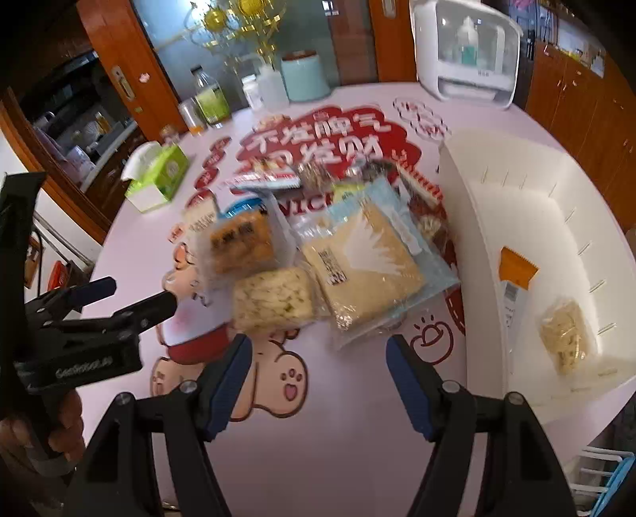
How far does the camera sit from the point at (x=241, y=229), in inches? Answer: Approximately 10.1 inches.
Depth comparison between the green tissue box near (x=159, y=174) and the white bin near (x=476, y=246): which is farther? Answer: I think the green tissue box.
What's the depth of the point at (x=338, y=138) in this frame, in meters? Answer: Roughly 0.389 meters.
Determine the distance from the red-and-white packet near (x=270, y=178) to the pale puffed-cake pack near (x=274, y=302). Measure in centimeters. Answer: Estimated: 14.4 centimeters.
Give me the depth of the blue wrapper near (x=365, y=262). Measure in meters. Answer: It's about 0.224 meters away.
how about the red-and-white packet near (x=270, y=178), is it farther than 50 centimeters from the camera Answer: no
